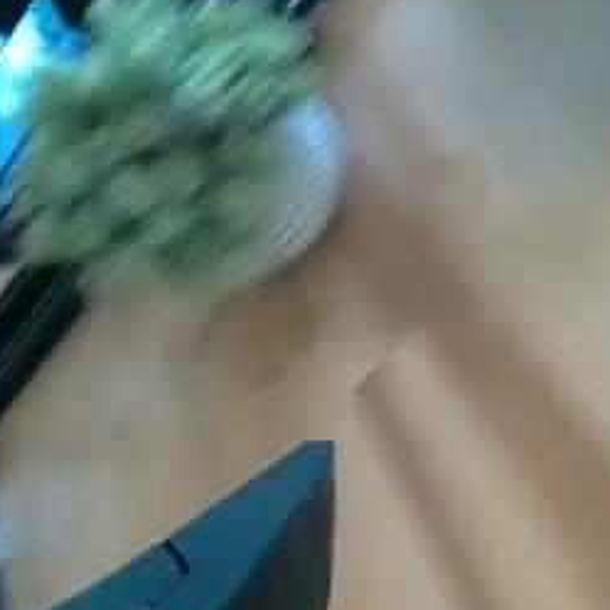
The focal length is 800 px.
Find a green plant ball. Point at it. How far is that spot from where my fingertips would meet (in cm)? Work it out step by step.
Where the fingertips would meet: at (496, 471), depth ≈ 10.9 cm
Green plant ball: at (173, 124), depth ≈ 32.2 cm
Forward = object depth - fingertip depth = 32.2 - 10.9 = 21.3 cm
Right of the fingertips ≈ -11.0 cm
Down from the fingertips ≈ -10.4 cm
Total distance = sqrt(forward^2 + right^2 + down^2) = sqrt(21.3^2 + (-11.0)^2 + (-10.4)^2) = 26.1 cm
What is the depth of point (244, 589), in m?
0.067
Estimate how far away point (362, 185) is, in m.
0.404
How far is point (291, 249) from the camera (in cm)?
38.7
